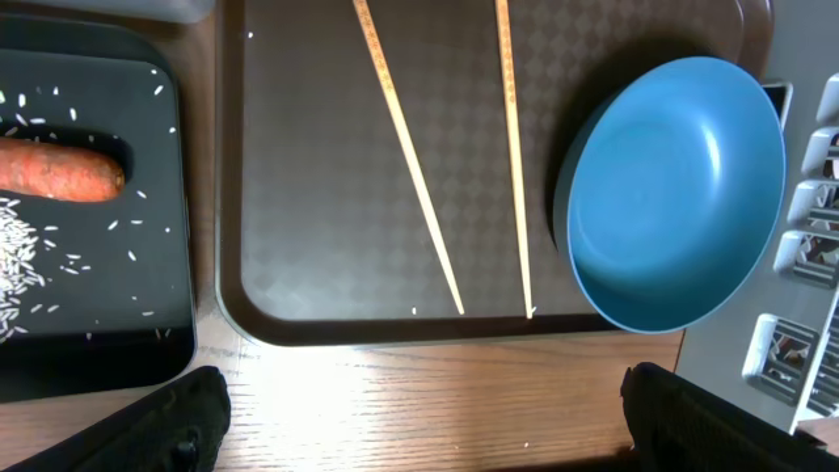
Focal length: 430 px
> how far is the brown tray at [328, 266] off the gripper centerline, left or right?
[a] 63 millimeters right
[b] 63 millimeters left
[b]
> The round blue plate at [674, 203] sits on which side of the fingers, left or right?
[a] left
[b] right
[b]
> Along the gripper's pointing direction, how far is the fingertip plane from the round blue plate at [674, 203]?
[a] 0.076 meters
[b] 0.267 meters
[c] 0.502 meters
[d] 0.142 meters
[b]
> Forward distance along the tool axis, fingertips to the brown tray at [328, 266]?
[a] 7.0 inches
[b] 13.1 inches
[a]
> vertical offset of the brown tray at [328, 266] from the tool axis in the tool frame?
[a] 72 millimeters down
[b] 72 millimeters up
[a]
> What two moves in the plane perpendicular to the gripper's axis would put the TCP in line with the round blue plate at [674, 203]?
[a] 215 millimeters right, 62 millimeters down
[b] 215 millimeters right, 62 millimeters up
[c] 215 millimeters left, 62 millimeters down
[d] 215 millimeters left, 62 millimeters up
[a]
